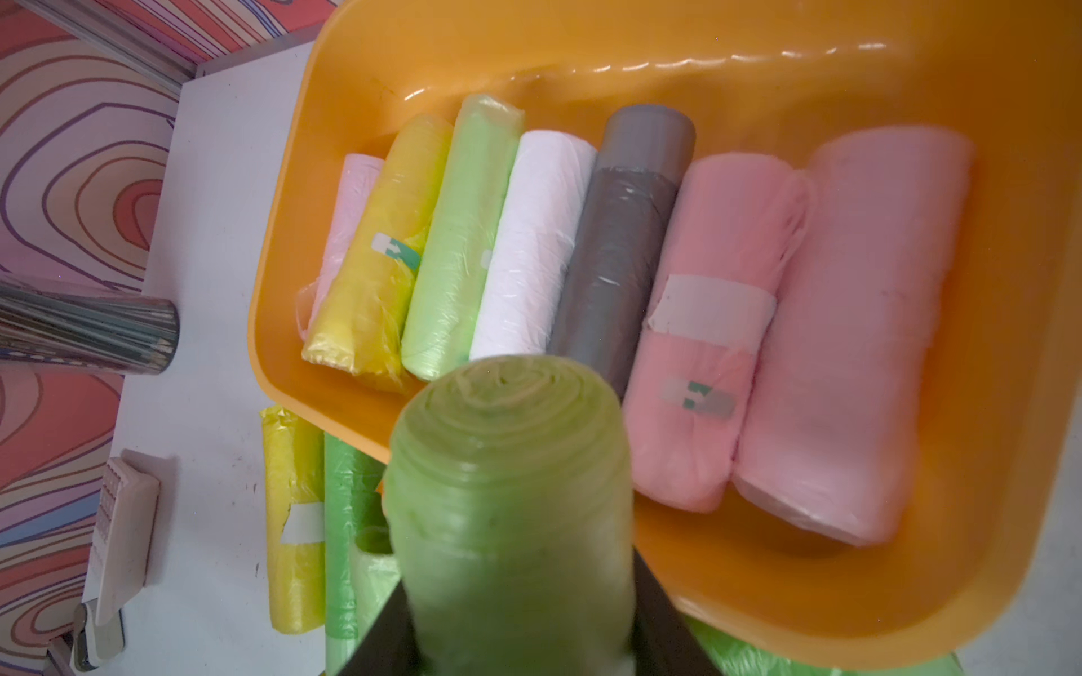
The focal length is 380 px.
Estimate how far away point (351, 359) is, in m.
0.214
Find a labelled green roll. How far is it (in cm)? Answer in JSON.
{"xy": [355, 524], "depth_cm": 24.3}
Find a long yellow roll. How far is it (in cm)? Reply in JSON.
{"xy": [355, 336], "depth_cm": 21.5}
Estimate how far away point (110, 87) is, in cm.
47.6
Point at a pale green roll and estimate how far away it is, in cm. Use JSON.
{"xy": [448, 289], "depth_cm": 21.8}
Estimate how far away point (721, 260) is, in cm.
15.2
